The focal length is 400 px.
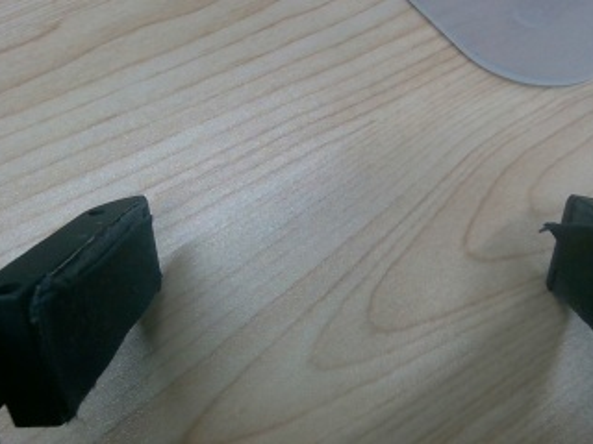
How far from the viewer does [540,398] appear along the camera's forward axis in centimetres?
8.5

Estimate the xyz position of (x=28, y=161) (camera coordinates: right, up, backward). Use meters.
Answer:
(-0.073, 0.016, -0.114)

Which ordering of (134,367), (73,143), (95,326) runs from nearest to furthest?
1. (95,326)
2. (134,367)
3. (73,143)

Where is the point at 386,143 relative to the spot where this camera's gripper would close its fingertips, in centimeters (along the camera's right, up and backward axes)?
(0.7, 2.4, -0.1)

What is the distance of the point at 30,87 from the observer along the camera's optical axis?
0.405 feet

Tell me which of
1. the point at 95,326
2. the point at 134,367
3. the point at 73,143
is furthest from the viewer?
the point at 73,143

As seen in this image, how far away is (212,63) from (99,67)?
34mm

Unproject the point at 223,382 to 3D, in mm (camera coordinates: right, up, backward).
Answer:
(-16, -36, -91)

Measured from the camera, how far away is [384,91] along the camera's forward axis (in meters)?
0.12

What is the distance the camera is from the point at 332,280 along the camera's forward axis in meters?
0.10

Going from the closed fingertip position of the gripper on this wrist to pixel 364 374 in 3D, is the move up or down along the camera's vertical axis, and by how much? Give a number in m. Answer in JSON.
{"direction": "down", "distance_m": 0.032}

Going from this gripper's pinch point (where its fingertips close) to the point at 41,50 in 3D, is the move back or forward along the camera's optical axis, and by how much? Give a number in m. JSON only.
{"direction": "forward", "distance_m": 0.018}

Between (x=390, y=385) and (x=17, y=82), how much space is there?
0.13 metres

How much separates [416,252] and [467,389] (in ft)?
0.11

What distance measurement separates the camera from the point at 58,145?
116 mm

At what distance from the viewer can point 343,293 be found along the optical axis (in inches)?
3.80

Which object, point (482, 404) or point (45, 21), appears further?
point (45, 21)

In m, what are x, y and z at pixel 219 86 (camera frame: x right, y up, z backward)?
(-0.023, 0.040, -0.121)

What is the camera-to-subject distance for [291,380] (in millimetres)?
90

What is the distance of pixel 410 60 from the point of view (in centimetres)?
12.1

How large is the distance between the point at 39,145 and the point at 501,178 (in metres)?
0.13

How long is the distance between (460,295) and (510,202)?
0.03m

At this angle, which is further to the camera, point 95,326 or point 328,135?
point 328,135

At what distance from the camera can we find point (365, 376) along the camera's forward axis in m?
0.09

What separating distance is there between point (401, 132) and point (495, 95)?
3.2cm

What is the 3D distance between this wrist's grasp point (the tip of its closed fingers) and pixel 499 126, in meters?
0.05

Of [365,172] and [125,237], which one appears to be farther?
[365,172]
